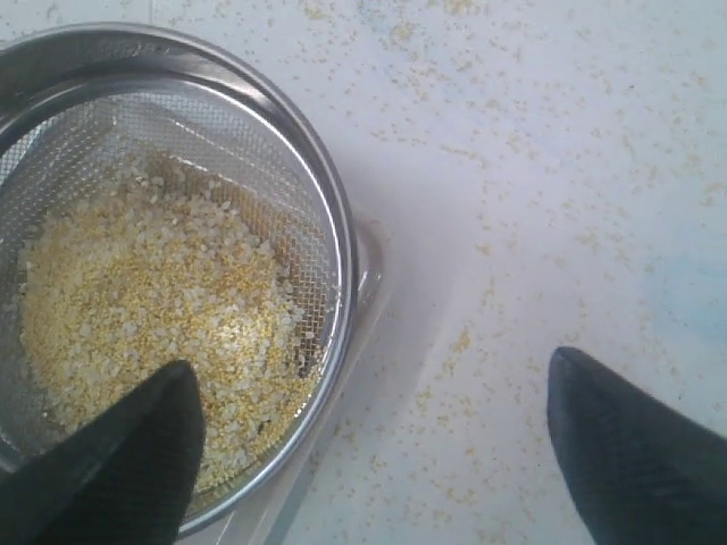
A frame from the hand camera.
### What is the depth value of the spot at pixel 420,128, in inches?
~10.9 inches

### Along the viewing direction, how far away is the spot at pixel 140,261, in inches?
~10.0 inches

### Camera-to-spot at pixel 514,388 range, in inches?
~10.0 inches

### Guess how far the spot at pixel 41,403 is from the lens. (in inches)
~9.9 inches

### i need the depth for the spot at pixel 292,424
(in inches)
~9.4 inches

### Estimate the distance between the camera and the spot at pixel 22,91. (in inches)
~9.5 inches

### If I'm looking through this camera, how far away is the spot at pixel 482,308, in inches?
~10.2 inches

